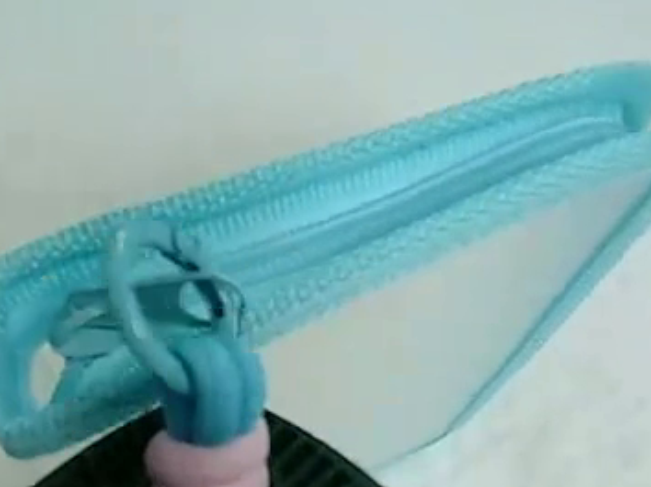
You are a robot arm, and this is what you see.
Can you tell how much farther the camera is from the surface at x=359, y=397 than from the surface at x=11, y=269, in cm?
21

As seen in the photo, which lies farther from the camera: the pouch at x=388, y=254 or the surface at x=512, y=87?
surface at x=512, y=87

Please estimate how far the surface at x=365, y=261 lies from the surface at x=192, y=96. [cm]
28

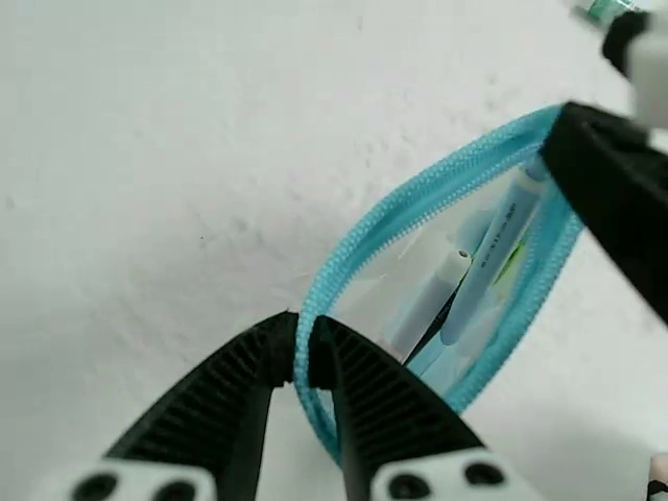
As seen in the photo, which lies farther from the camera: the surface at x=163, y=261 or the blue zipper at x=418, y=193?
surface at x=163, y=261

Please estimate how far the surface at x=263, y=280 lies from the blue zipper at x=418, y=193. [cm]
20

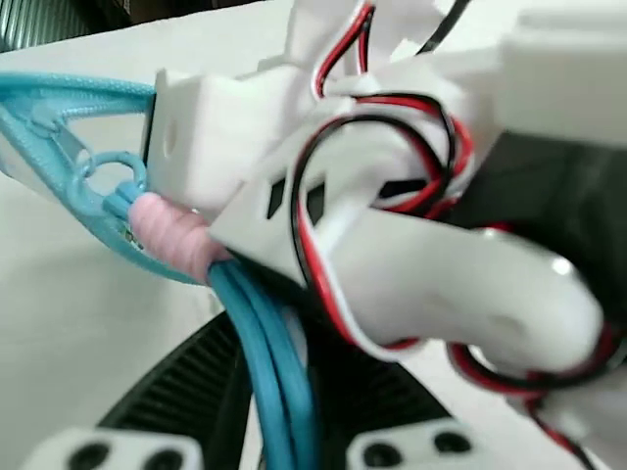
As seen in the photo, which lies farther from the camera: the surface at x=17, y=270 or the surface at x=238, y=104?
surface at x=17, y=270

Please estimate how far the surface at x=238, y=104 lies from the surface at x=227, y=343. [cm]
7

